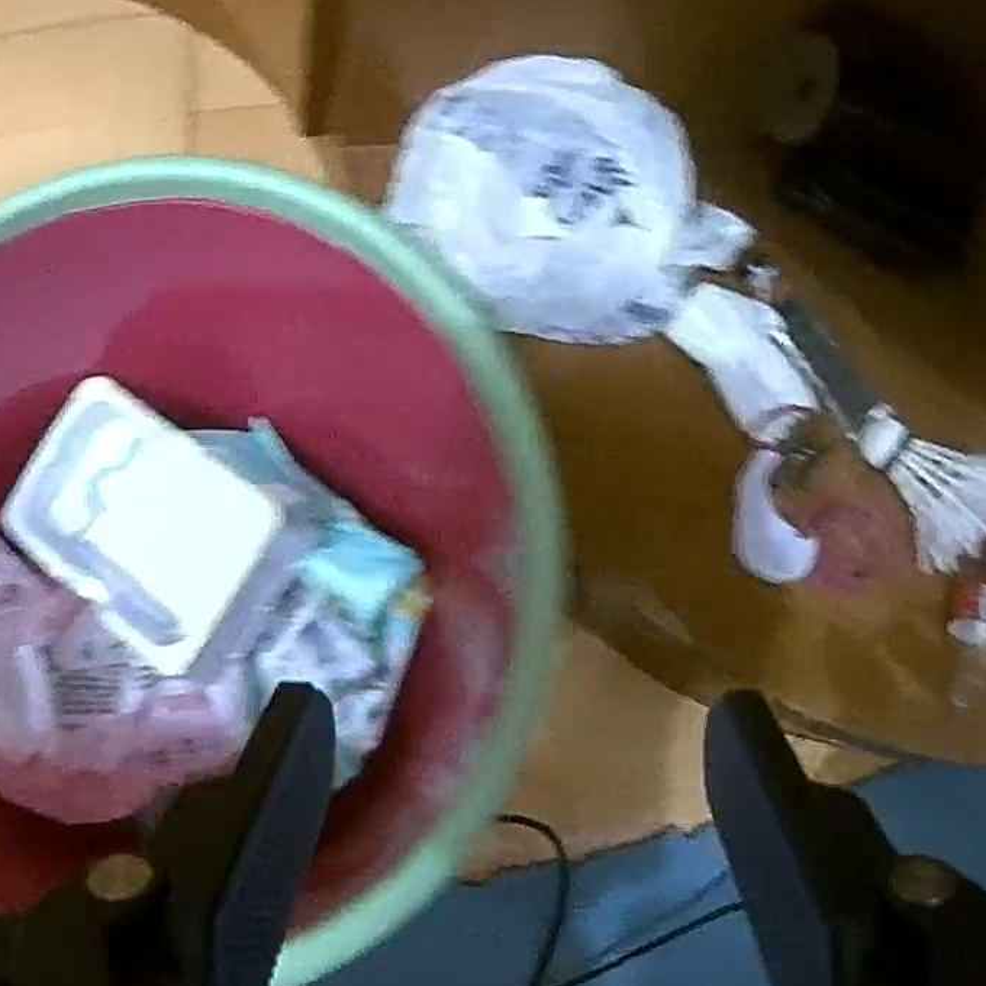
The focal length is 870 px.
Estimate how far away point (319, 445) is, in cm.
33.9
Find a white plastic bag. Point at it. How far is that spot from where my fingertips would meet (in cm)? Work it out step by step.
Where the fingertips would meet: pixel (505, 677), depth ≈ 13.1 cm
White plastic bag: pixel (545, 177), depth ≈ 40.1 cm
Ahead = object depth − fingertip depth = 40.1 − 13.1 = 27.0 cm
Right of the fingertips ≈ 1.9 cm
Down from the fingertips ≈ -16.5 cm
Distance = √(ahead² + right² + down²) = √(27.0² + 1.9² + (-16.5)²) = 31.7 cm
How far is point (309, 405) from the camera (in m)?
0.326
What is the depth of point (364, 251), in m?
0.246
